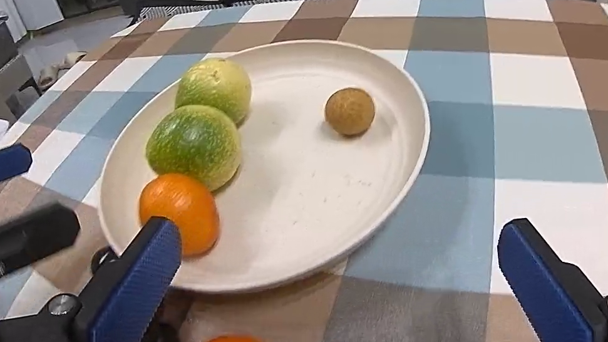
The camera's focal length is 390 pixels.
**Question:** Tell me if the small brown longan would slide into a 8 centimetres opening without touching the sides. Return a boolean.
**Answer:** true

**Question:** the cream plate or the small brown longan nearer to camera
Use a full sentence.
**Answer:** The cream plate and the small brown longan differ in depth, and the closer of them is the cream plate.

